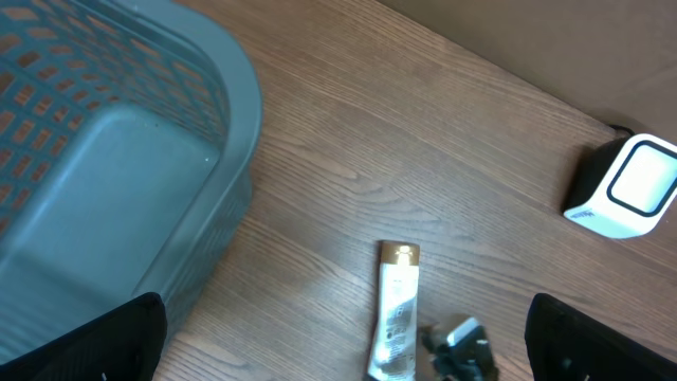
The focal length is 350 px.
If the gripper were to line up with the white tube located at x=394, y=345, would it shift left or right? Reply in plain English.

Right, that's it.

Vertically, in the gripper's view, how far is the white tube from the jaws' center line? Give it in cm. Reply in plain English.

Roughly 28.1 centimeters down.

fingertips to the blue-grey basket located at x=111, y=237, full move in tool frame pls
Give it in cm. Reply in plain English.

You'd move 28.9 centimeters left, 16.8 centimeters down and 28.9 centimeters forward.

